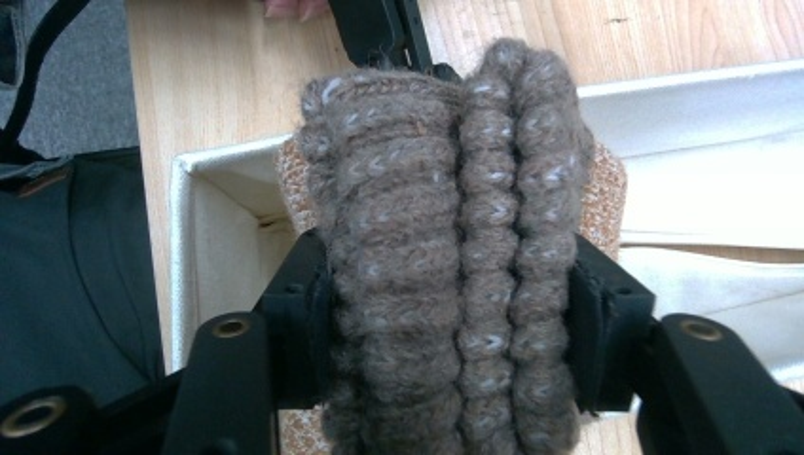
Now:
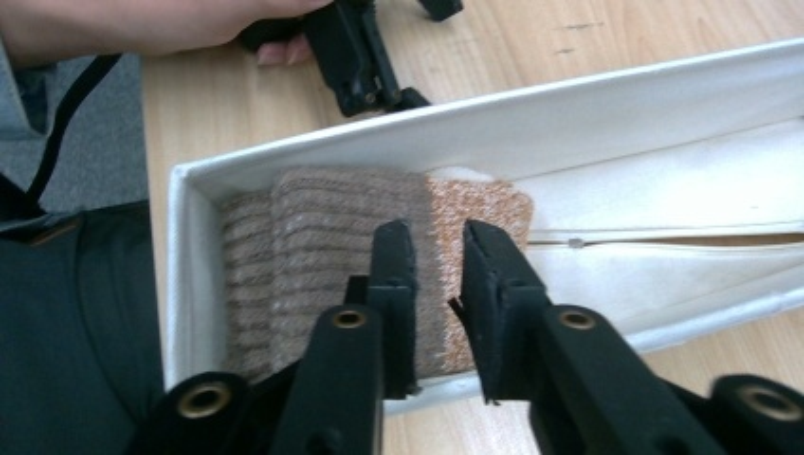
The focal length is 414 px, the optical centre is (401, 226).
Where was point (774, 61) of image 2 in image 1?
out of view
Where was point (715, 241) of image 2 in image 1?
[753, 254]
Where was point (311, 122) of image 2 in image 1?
hidden
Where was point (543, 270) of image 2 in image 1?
hidden
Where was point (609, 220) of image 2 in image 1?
[645, 225]
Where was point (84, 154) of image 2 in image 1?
[65, 75]
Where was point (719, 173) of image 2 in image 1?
[769, 178]
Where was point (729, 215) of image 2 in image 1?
[772, 226]
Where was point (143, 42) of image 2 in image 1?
out of view
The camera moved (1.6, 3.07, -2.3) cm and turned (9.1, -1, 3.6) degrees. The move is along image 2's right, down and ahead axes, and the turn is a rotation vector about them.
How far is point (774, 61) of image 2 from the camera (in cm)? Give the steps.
In image 1: out of view, so can't triangulate
Estimated depth ≈ 19.6 cm
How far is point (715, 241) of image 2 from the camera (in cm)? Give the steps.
In image 1: (753, 254)
Lens distortion: small
Without the rotation = (753, 254) rotated by (-9.1, 1, -3.6) degrees = (776, 299)
Parallax in x = 776 - 715 = 61 px
Pixels from centre = 776 - 401 = 375 px
Depth = (focal length × move right - pixels from centre × move ahead) / parallax = (414 × 1.6 - 375 × (-2.3)) / 61 = (662.4 - (-862.5)) / 61 = 1524.9 / 61 = 25.0 cm
